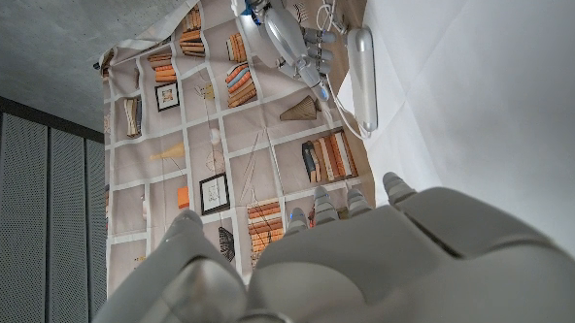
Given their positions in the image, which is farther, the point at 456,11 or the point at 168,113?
the point at 168,113

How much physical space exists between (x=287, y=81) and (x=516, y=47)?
0.661 metres

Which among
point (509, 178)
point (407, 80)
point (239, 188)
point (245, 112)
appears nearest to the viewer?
point (509, 178)

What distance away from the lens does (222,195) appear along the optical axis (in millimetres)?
685

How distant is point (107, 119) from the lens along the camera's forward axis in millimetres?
861

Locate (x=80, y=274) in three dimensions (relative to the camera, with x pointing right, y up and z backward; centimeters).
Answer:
(-114.3, -57.2, -116.2)

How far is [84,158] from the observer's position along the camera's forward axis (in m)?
1.382

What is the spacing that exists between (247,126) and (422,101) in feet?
1.913

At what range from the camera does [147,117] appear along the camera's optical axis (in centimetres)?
82.7

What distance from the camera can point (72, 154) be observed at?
1.328 metres

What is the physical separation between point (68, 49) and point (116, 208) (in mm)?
763

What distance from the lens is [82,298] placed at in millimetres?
1133

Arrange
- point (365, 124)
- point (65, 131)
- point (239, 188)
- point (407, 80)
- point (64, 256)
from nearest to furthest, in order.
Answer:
1. point (407, 80)
2. point (365, 124)
3. point (239, 188)
4. point (64, 256)
5. point (65, 131)

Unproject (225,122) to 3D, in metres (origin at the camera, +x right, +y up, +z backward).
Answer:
(-0.215, 0.123, -0.753)

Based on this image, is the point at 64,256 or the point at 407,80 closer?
the point at 407,80

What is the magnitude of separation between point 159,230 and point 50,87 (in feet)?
3.541

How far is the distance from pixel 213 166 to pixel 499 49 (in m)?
0.700

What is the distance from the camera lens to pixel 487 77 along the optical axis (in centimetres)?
14.6

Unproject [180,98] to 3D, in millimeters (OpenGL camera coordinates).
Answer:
(-406, 218, -821)

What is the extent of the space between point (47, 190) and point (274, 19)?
1596 mm

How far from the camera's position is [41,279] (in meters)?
1.015

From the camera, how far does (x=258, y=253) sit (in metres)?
0.617

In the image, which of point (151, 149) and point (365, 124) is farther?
point (151, 149)
